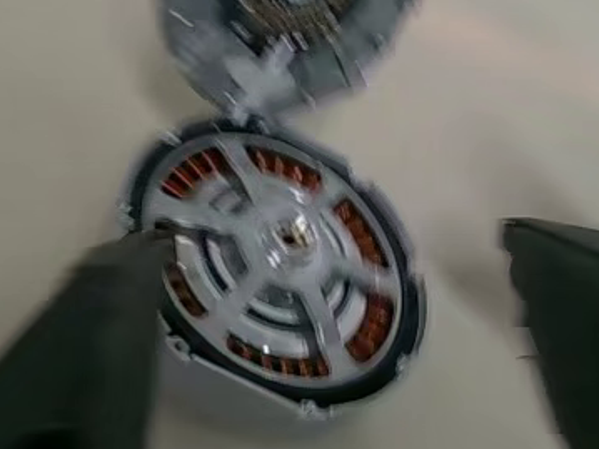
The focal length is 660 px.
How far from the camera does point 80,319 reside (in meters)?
0.08

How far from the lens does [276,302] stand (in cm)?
17.8

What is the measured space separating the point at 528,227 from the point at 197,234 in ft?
0.30

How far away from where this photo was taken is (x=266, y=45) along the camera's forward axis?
7.61 inches

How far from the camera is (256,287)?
17.7cm

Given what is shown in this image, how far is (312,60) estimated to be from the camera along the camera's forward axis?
0.20 m

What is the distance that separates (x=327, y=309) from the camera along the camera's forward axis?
188 mm

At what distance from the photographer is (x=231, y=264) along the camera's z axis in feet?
0.58

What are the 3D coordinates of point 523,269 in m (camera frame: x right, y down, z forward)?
(0.036, 0.007, 0.107)

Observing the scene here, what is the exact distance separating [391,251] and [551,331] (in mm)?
116

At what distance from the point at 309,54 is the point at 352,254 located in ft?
0.21

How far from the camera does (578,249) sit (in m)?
0.09

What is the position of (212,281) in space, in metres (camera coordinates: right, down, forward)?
(-0.022, 0.015, 0.170)

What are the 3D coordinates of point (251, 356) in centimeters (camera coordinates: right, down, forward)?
(-1.2, 3.3, 16.5)

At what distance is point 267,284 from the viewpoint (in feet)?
0.59

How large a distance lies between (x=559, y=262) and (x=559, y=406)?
0.02 m

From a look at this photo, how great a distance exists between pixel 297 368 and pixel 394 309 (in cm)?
4.2
